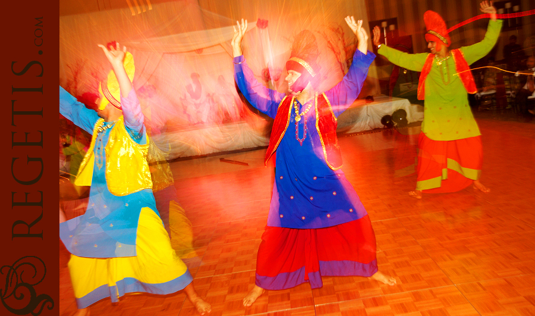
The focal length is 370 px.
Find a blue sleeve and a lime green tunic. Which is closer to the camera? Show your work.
Blue sleeve: pixel (350, 83), depth ≈ 239.9 cm
Lime green tunic: pixel (446, 88), depth ≈ 378.1 cm
Depths: 239.9 < 378.1
Closer to the camera: blue sleeve
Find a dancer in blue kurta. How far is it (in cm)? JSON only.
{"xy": [310, 174], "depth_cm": 249.2}
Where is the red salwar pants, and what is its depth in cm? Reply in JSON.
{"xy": [315, 255], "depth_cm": 257.4}
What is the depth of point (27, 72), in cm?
198.7
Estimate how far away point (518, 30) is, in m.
3.648
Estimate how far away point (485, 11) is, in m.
3.452
